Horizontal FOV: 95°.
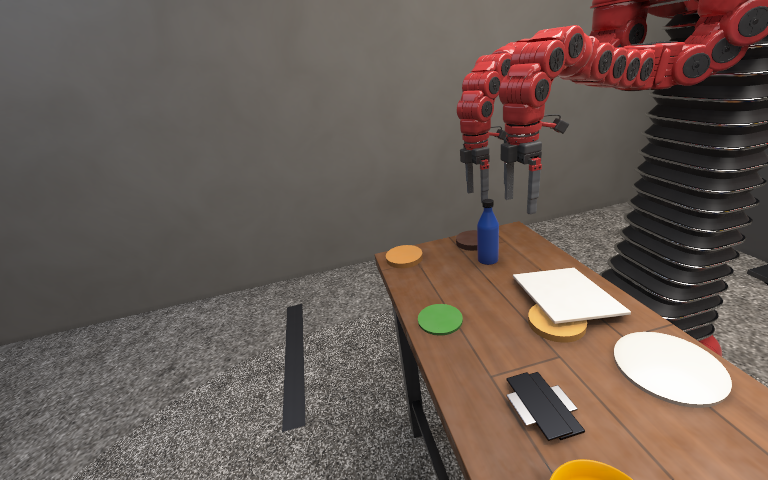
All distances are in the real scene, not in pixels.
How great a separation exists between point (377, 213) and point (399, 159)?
409 millimetres

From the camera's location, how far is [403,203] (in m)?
2.545

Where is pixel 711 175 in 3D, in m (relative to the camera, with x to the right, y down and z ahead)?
(0.989, -0.195, 1.069)

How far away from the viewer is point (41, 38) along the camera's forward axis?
1.746m

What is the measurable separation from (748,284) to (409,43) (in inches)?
91.09

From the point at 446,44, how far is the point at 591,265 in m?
1.654

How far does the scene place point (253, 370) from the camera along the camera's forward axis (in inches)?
72.39

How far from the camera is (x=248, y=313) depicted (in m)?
2.292

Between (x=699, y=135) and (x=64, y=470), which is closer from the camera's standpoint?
(x=699, y=135)

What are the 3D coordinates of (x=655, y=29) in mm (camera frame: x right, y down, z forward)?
(1849, -1434, 2411)

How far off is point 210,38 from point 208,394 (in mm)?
1843

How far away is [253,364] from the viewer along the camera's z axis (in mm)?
1877

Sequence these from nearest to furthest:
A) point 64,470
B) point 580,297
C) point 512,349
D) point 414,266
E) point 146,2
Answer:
point 512,349
point 580,297
point 414,266
point 64,470
point 146,2

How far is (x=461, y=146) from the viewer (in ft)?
8.068

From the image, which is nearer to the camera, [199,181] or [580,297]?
[580,297]

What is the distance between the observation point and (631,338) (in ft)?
2.184

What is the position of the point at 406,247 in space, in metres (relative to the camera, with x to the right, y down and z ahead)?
(0.069, 0.023, 1.092)

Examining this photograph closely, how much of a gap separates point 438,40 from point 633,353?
2.069 m

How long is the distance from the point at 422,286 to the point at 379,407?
875 millimetres

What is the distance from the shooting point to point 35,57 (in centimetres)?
177.0

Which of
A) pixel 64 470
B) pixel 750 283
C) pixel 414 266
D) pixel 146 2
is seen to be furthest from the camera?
pixel 750 283

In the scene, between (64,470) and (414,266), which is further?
(64,470)

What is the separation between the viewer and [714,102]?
1.004 m
